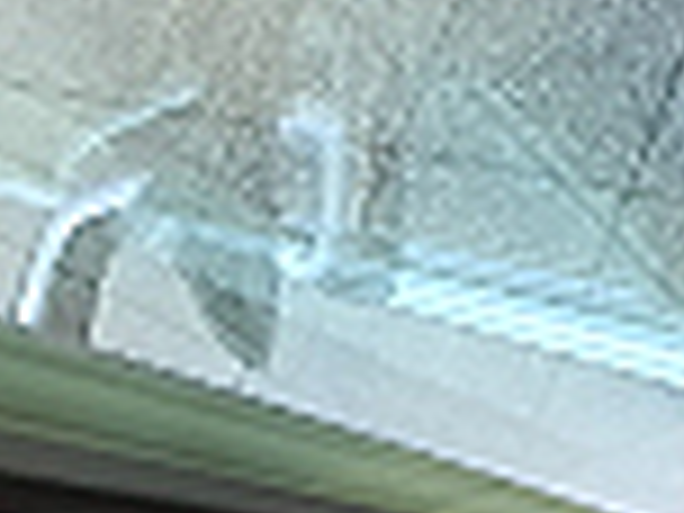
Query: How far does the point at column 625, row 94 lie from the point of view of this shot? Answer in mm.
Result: 1157 mm.
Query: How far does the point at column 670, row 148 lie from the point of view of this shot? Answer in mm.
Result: 1118 mm.
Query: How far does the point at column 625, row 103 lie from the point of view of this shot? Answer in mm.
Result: 1155 mm.
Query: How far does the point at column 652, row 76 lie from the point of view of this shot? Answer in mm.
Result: 1148 mm.
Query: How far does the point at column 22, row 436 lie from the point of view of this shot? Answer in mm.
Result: 222 mm.
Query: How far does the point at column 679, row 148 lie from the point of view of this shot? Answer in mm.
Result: 1113 mm.
